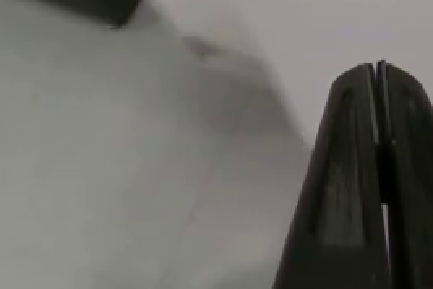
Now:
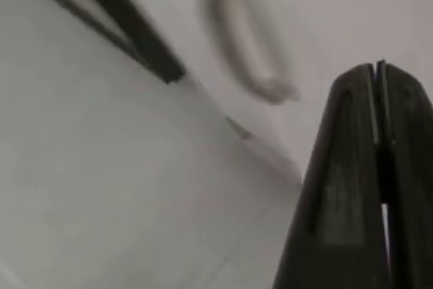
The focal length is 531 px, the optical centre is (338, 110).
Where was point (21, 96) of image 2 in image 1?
out of view
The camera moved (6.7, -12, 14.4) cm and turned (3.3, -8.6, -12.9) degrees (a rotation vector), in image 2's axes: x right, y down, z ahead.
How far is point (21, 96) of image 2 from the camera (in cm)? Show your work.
Same point in image 1: out of view, so can't triangulate
Estimated depth ≈ 99.2 cm
